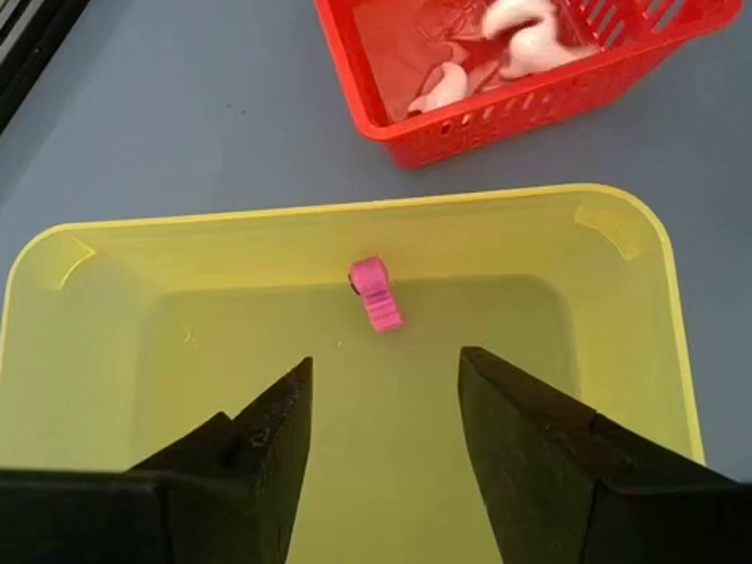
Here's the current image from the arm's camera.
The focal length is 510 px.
### How far are the pincers' tips from the yellow square plastic bin at (169, 310)? Reply in plain English.
Distance from the claw tips to the yellow square plastic bin at (169, 310) is estimated at 131mm.

### How far is the red bin at (586, 79) from the end effector fingertips? Reply in plain English.
The separation between the fingertips and the red bin at (586, 79) measures 122mm.

